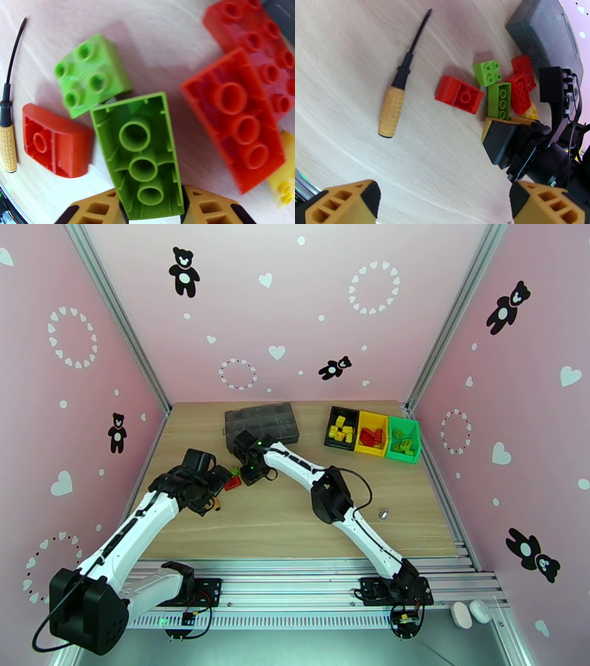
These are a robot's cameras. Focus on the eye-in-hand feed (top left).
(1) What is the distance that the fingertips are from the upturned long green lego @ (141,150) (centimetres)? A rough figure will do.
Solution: approximately 4 cm
